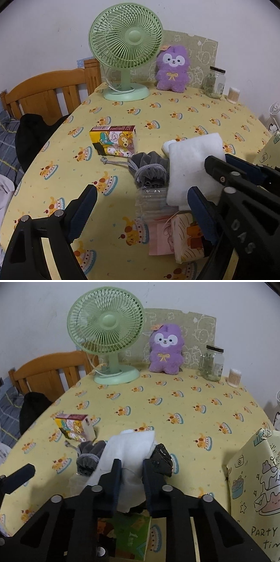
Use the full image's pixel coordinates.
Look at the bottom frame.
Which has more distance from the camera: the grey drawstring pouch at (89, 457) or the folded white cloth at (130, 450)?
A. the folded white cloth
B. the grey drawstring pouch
B. the grey drawstring pouch
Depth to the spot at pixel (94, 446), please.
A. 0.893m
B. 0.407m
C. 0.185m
C. 0.185m
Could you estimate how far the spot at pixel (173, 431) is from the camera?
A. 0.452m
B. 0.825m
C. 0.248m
C. 0.248m
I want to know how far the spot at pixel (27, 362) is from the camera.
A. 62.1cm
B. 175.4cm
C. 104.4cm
A. 62.1cm
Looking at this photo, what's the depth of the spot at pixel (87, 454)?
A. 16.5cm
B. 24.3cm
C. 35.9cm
A. 16.5cm
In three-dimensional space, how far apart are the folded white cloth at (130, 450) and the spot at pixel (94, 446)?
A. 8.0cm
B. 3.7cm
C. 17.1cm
A. 8.0cm
